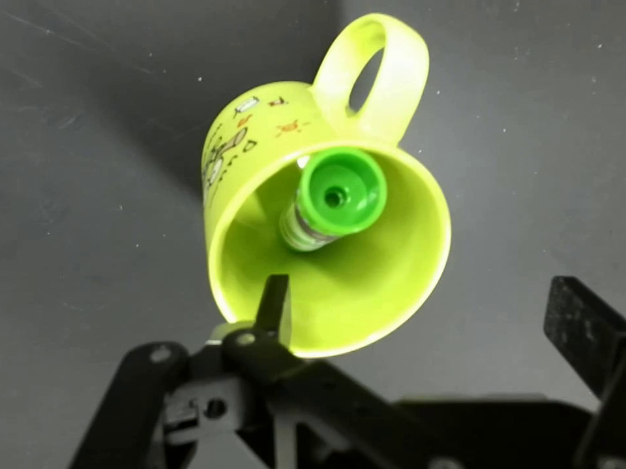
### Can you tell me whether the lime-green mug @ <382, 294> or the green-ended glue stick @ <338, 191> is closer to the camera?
green-ended glue stick

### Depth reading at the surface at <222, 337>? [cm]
11.6

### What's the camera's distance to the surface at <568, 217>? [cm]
30.9

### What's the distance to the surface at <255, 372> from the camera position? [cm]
10.2

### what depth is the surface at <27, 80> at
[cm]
20.3

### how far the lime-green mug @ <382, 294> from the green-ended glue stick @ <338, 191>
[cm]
5.7

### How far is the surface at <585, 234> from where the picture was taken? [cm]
32.1

